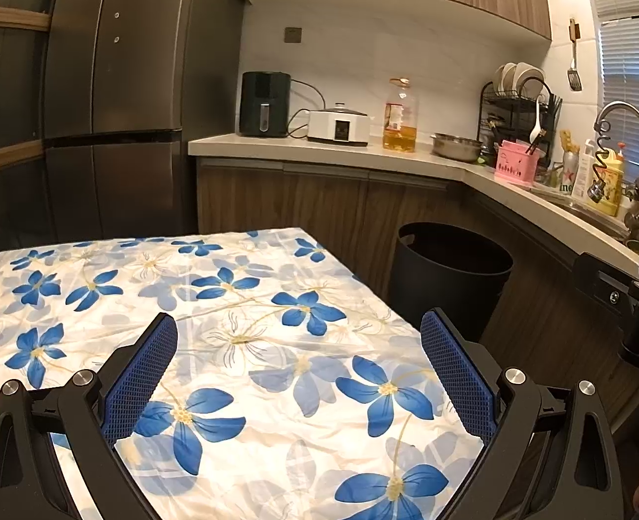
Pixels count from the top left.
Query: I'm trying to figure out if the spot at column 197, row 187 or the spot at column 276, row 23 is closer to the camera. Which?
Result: spot at column 197, row 187
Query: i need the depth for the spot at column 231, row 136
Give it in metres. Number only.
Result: 1.171
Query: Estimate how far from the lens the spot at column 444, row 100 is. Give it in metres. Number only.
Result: 1.343
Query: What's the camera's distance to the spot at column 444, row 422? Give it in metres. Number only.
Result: 0.261
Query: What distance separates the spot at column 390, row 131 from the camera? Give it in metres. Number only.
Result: 1.237
